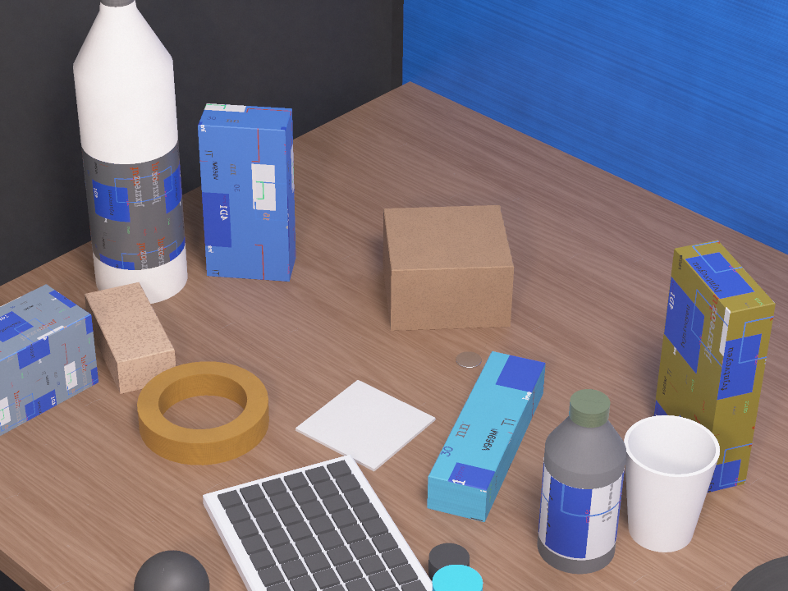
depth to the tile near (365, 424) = 1.51 m
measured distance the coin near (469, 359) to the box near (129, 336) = 0.31 m
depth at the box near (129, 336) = 1.56 m
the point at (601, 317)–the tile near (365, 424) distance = 0.27 m
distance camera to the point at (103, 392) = 1.55 m
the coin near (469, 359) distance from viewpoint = 1.59 m
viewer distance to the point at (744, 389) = 1.40 m
